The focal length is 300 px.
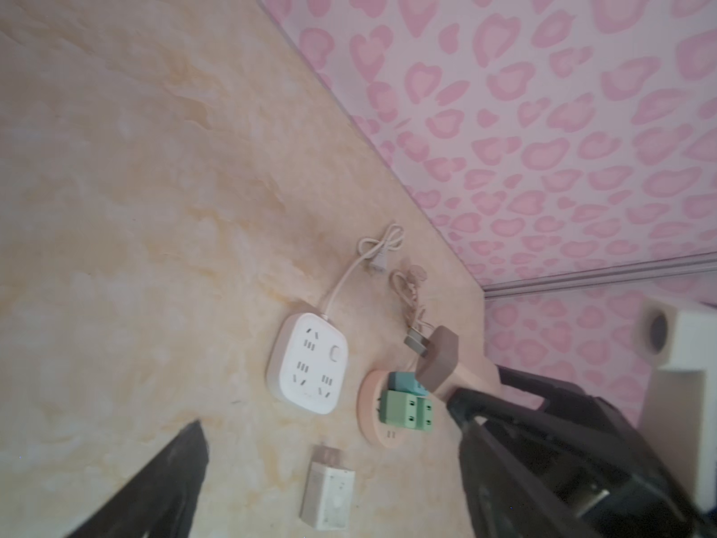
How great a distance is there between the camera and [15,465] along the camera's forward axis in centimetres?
18.0

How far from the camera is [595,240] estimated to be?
0.745 metres

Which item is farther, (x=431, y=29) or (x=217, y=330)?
(x=431, y=29)

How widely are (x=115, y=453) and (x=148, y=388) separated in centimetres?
4.7

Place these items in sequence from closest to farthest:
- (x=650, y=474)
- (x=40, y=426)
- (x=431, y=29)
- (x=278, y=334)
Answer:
(x=650, y=474), (x=40, y=426), (x=278, y=334), (x=431, y=29)

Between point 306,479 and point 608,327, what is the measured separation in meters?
0.787

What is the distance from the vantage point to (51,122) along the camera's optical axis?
222 mm

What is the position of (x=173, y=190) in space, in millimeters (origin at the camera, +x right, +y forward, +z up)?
(-188, 289, 74)

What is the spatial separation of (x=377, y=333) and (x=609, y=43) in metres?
0.503

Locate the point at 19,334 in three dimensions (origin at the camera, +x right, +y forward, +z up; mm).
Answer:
(-240, 190, -43)

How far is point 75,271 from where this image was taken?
219 millimetres

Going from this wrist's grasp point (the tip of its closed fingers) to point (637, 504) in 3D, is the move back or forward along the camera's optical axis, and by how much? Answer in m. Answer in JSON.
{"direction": "forward", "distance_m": 0.053}

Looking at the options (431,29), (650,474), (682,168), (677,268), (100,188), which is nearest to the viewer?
(650,474)

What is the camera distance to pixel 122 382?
0.232 metres

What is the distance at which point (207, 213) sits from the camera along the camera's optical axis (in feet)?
1.023

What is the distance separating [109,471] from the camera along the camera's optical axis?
0.216 metres

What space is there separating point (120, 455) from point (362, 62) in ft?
1.898

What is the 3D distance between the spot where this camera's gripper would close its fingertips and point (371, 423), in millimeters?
362

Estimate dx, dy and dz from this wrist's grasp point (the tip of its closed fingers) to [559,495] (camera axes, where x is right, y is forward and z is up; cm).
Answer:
(11.2, 7.1, -5.8)

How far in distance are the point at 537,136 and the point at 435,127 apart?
0.583ft

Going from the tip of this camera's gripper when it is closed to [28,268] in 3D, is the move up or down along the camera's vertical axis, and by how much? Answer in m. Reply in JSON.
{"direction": "up", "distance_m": 0.051}

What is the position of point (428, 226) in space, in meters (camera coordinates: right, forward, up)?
(0.160, 0.729, 0.093)

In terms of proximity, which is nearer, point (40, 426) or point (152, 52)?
point (40, 426)

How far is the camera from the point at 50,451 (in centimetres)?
19.3

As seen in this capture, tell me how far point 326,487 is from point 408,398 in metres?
0.146

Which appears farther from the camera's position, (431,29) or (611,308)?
(611,308)

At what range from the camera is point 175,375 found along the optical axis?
264mm
